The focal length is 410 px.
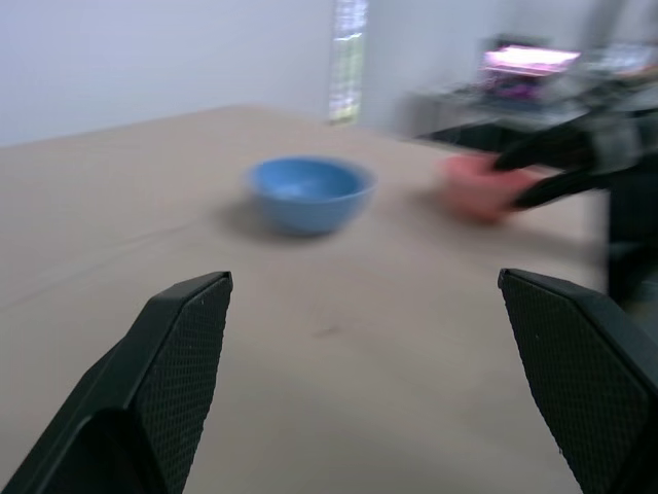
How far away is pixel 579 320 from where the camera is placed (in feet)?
0.232

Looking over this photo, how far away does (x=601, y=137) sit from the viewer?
36.4 centimetres

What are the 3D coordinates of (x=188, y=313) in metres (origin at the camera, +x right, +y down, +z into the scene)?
(-0.026, 0.012, 0.074)

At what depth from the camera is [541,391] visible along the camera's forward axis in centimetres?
8.2

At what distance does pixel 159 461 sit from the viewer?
6.1cm

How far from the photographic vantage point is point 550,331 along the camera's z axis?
0.261ft

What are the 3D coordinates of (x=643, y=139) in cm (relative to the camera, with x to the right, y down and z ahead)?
(27.9, -9.7, 35.5)

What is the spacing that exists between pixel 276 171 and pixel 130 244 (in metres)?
0.183

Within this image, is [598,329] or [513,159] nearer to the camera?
[598,329]

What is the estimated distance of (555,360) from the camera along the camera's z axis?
0.253ft

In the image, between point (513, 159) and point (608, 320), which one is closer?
point (608, 320)

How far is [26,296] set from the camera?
0.309 metres

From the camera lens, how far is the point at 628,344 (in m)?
0.063

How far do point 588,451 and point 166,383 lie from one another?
0.232ft

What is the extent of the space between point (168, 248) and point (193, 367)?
33.2cm

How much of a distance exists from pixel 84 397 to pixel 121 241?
14.67 inches

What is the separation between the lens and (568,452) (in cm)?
7.3

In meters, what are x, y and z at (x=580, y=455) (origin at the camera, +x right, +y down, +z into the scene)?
(0.043, 0.036, 0.069)

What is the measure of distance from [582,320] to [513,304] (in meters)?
0.026

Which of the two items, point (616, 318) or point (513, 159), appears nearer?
point (616, 318)
